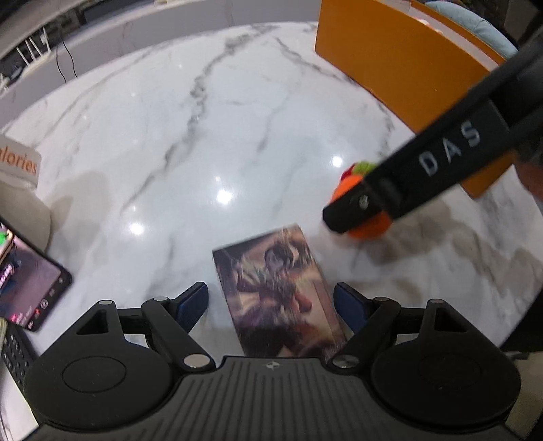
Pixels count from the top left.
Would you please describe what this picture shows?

The picture shows a shiny white marble-patterned surface with a dark brown rectangular item in the middle, black gripper fingers at the bottom, a thick black rod-like part and a small orange object with a bit of green to the right, an open tan box at the upper right, and a few partly visible items at the left edge.

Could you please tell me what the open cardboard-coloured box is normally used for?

A box like that is normally used for holding, storing or carrying things.

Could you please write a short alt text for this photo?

A black gripper reaches toward a dark brown rectangular item on a white marble-patterned surface.

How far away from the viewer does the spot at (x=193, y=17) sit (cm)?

Approx. 80.4 centimeters

